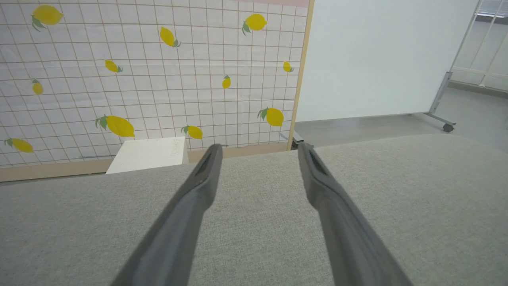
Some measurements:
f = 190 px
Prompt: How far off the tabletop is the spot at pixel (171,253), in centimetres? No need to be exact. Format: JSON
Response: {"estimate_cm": 11}

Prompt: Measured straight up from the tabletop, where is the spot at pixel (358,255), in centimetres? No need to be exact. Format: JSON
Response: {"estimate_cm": 12}

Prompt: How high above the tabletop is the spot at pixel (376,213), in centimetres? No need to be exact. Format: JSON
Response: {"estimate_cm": 0}

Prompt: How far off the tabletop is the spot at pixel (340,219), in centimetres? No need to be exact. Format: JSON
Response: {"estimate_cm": 12}

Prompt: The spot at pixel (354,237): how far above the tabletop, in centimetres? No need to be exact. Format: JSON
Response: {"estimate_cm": 12}

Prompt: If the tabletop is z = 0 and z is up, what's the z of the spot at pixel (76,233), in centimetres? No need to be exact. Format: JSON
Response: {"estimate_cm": 0}

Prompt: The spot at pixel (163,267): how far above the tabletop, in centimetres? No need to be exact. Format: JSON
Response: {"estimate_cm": 12}

